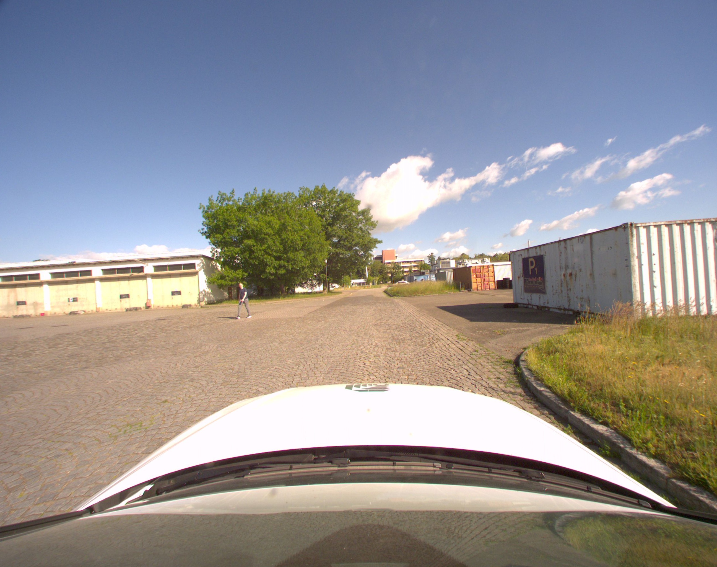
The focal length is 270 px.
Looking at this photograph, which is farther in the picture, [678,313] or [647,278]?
[647,278]

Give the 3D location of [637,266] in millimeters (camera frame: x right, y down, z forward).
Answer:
(6975, -395, 6837)

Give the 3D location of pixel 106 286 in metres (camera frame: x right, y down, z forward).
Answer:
(-29.10, 0.54, 30.38)

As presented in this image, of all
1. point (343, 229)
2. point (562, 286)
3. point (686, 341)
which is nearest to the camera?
point (686, 341)

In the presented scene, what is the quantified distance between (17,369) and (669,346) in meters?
12.9

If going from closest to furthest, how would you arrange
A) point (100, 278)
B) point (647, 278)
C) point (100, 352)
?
point (647, 278)
point (100, 352)
point (100, 278)

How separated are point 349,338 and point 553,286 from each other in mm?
7831

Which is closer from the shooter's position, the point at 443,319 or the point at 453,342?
the point at 453,342

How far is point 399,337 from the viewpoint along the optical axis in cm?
757

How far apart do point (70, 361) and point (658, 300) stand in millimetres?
14978

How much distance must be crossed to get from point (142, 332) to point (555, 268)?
1674 cm

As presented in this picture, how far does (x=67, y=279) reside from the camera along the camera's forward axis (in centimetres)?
3053

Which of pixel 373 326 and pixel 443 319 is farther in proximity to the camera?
pixel 443 319

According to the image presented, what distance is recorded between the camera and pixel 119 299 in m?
30.4

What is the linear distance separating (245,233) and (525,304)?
2689 cm

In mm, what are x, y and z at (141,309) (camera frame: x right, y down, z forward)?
(-24959, 3059, 30212)

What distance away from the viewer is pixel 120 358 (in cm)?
664

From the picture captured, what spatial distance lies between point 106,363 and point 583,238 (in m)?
13.5

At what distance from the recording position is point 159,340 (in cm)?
929

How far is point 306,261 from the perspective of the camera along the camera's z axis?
31040 millimetres

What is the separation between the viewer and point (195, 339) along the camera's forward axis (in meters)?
9.00

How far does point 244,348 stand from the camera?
23.1 feet

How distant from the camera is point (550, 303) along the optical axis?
10110 mm
